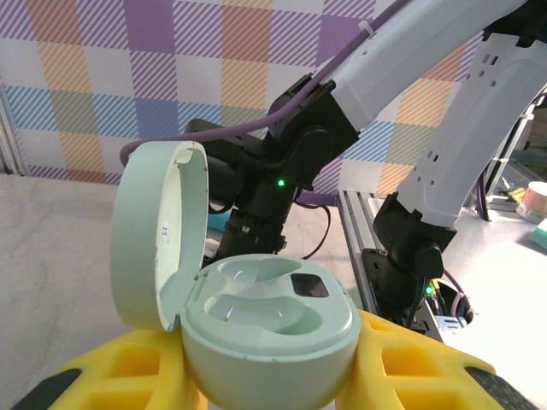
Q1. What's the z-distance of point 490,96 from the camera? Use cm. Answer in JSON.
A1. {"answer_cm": 31.4}

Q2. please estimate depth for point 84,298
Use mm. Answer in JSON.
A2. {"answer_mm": 432}

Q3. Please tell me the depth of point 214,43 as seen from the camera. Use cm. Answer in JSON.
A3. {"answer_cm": 61.6}

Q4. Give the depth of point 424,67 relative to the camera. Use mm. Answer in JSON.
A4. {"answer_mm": 283}

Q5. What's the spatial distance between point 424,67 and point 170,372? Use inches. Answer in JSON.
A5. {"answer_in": 12.0}

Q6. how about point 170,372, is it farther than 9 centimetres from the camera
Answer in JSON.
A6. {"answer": false}

